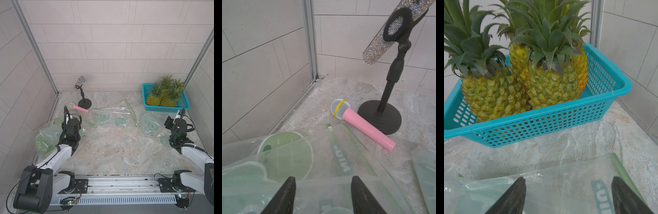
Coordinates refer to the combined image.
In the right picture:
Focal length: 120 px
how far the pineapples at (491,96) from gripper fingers 19.0 centimetres
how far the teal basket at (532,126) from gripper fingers 16.5 centimetres
